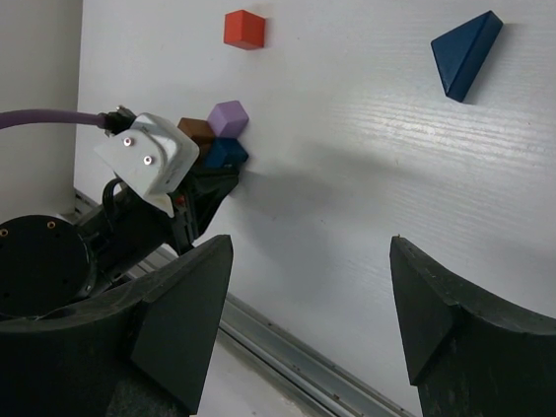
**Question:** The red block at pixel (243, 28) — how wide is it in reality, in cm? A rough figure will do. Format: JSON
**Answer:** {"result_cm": 4}

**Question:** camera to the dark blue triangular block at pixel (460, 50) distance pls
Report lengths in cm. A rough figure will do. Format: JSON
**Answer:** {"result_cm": 25}

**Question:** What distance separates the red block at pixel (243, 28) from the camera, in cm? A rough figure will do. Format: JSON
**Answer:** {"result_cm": 38}

